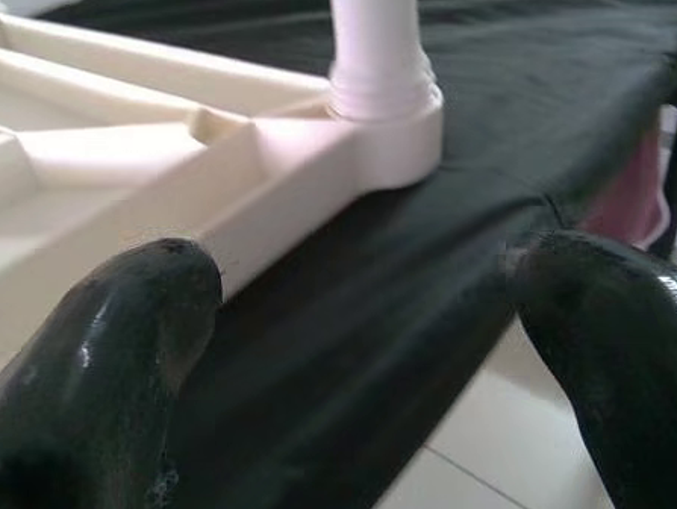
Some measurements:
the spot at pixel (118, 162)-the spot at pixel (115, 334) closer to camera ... The spot at pixel (115, 334)
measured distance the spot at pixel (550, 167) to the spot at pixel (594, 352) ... 25 cm
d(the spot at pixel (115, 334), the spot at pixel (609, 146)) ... 34 cm
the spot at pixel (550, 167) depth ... 31 cm
